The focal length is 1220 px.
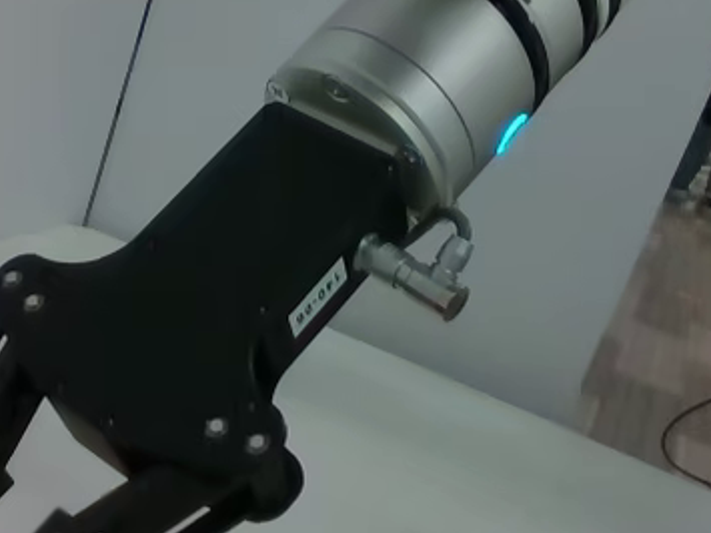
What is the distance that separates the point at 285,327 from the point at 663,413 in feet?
8.32

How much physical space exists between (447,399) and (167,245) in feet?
1.84

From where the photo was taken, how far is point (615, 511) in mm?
715

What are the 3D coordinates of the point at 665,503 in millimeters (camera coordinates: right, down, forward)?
(187, 145, 761)

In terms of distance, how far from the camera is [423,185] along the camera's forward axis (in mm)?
278

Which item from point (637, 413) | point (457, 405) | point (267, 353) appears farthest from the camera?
point (637, 413)

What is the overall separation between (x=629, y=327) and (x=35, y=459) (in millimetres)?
2943

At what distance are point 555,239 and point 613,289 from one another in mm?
51

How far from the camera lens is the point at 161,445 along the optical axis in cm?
23.5

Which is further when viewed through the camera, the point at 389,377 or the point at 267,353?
the point at 389,377

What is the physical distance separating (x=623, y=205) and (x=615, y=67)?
0.09 m

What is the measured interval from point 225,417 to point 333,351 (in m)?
0.58

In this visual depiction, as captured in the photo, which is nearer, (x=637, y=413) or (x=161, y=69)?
(x=161, y=69)

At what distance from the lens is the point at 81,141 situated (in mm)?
850

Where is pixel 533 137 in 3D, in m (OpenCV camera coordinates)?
(0.118, -0.086, 0.830)

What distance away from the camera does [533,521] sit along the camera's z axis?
0.66 metres

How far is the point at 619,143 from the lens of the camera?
820 mm

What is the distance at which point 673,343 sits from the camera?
332.0 cm

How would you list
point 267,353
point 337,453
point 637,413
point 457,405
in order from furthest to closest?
1. point 637,413
2. point 457,405
3. point 337,453
4. point 267,353

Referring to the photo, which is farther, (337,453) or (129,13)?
(129,13)

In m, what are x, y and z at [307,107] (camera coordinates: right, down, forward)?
(-0.011, -0.037, 0.283)

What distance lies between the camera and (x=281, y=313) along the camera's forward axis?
25.3 centimetres

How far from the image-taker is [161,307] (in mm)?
251
